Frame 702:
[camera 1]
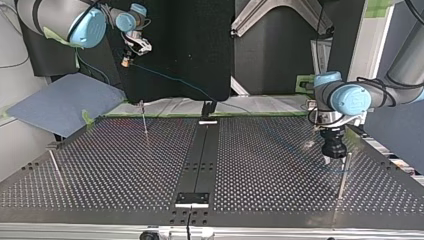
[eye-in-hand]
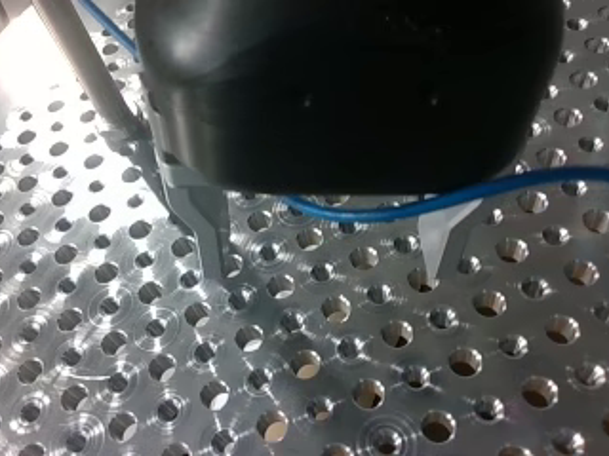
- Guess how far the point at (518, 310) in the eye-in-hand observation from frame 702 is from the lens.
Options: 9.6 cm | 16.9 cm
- 16.9 cm
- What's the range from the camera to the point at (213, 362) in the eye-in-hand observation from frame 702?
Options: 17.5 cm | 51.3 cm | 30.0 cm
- 17.5 cm
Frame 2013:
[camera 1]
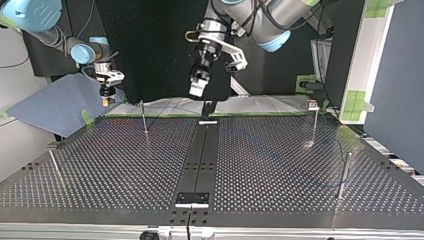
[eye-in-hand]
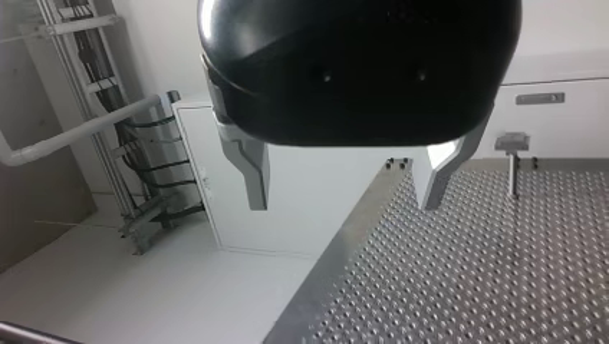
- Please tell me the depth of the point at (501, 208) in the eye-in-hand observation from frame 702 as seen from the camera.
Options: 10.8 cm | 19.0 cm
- 19.0 cm
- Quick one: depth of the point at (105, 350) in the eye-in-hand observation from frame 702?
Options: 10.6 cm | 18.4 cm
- 18.4 cm
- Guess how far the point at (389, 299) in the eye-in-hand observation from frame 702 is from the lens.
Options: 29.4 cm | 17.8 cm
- 17.8 cm
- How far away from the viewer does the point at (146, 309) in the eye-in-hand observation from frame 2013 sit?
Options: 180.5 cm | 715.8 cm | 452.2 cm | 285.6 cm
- 180.5 cm
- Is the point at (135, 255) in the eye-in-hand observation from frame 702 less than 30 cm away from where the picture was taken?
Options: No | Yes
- Yes
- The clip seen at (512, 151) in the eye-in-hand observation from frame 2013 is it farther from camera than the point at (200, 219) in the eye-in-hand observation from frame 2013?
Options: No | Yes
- No
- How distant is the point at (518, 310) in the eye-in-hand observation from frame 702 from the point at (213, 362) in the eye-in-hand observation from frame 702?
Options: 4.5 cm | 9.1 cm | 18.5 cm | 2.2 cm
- 9.1 cm
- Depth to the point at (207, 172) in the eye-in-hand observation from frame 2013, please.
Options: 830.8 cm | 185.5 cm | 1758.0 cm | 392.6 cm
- 185.5 cm
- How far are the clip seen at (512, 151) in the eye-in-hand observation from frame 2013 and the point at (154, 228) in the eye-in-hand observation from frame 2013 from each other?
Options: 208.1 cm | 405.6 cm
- 208.1 cm
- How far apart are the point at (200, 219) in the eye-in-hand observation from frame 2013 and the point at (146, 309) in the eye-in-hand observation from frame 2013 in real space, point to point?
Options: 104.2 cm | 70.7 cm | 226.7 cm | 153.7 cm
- 70.7 cm
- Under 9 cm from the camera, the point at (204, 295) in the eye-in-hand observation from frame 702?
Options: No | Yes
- No
